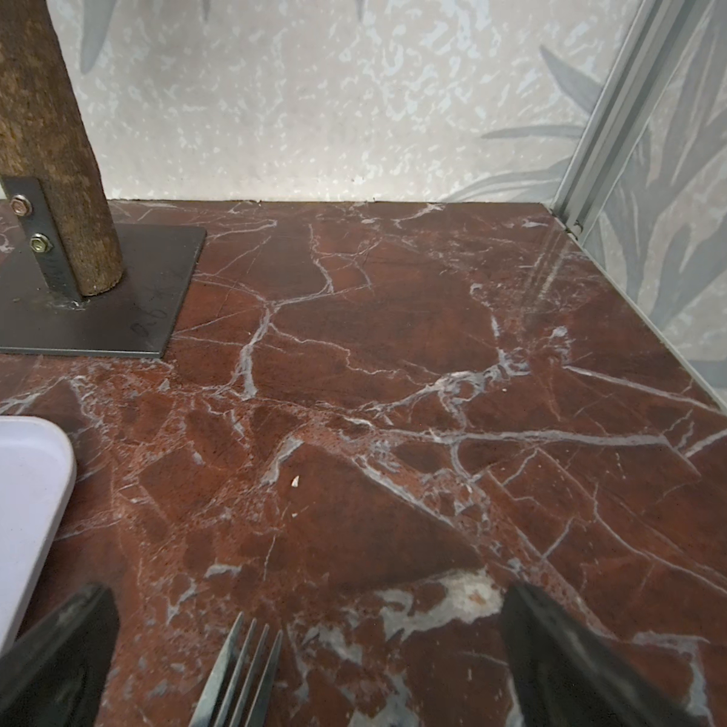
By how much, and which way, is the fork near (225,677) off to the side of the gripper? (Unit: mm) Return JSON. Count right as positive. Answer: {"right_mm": -31}
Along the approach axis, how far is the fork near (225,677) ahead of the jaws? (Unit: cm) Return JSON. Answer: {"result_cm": 2.1}
